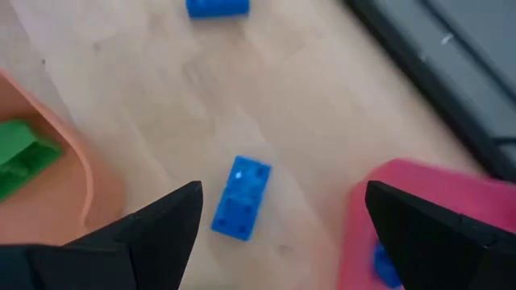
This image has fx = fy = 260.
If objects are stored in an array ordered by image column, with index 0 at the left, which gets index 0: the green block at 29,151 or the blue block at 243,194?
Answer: The green block.
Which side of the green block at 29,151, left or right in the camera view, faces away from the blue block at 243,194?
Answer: Left.
